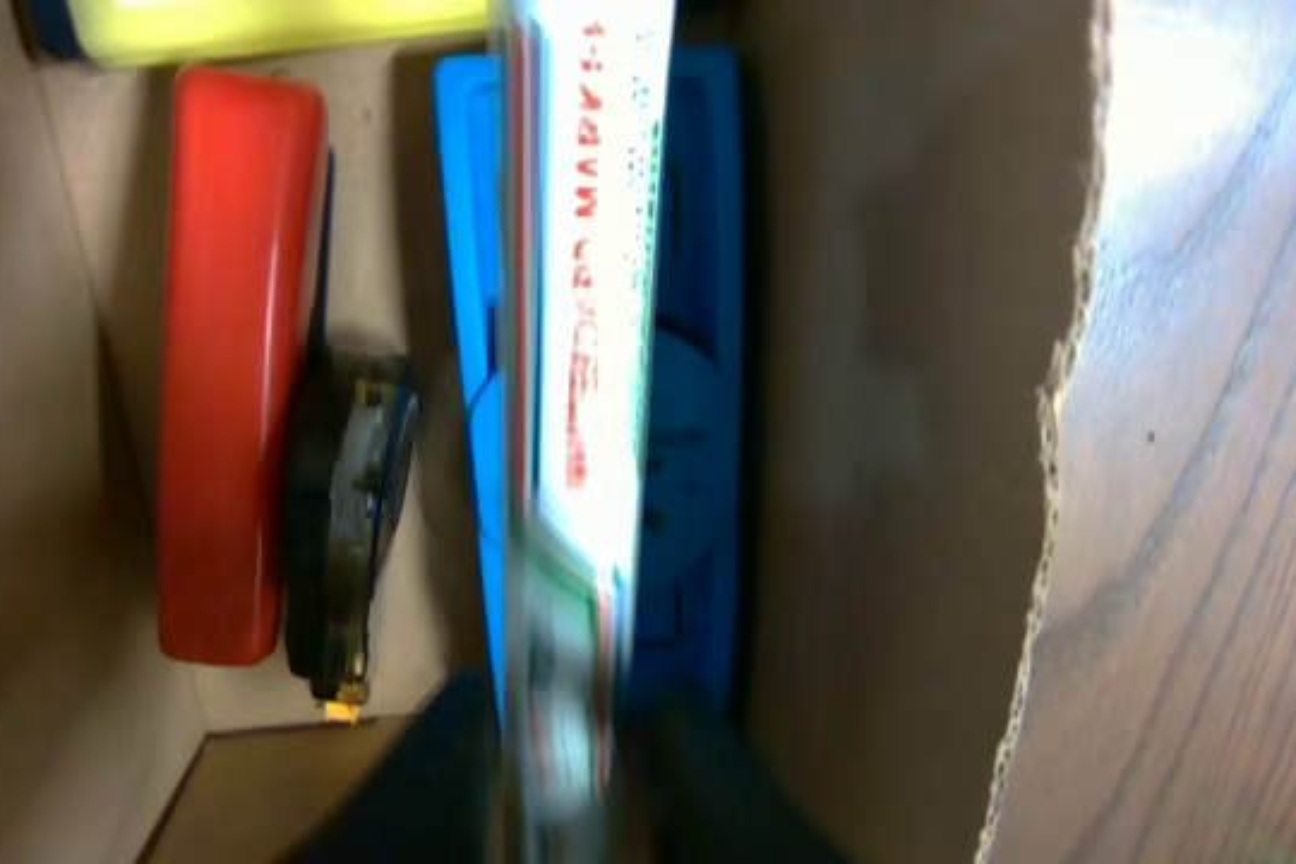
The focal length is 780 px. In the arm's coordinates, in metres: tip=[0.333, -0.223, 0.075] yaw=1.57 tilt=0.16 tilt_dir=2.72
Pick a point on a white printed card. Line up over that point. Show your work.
White printed card: pixel (596, 265)
Where the gripper would land: (556, 709)
Gap right in the image ≈ 0.002 m
Gap up in the image ≈ 0.055 m
Image right, in the arm's axes = (cos(yaw), sin(yaw)) = (cos(1.57), sin(1.57)) = (0.001, 1.000)
Image up, in the arm's axes = (-sin(yaw), cos(yaw)) = (-1.000, 0.001)
Move = gap right × image right + gap up × image up = 0.002 × (0.001, 1.000) + 0.055 × (-1.000, 0.001) = (-0.055, 0.002) m
Goal = tip + move = (0.333, -0.223) + (-0.055, 0.002) = (0.278, -0.221) m
Distance to move = √((-0.055)² + 0.002²) = 0.055 m
Lined up before the move (within 0.02 m)? 0.055 ≥ 0.02, so no
